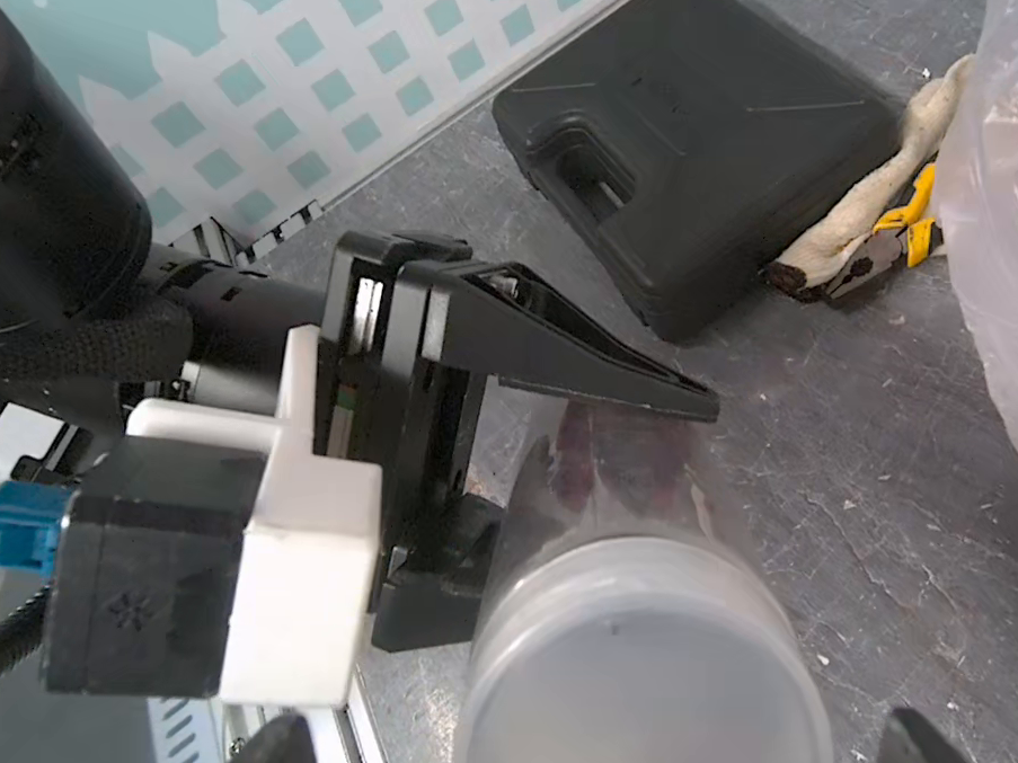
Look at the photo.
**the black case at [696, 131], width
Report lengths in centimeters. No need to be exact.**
Approx. 19 cm.

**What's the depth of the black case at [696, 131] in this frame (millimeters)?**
Approx. 488 mm.

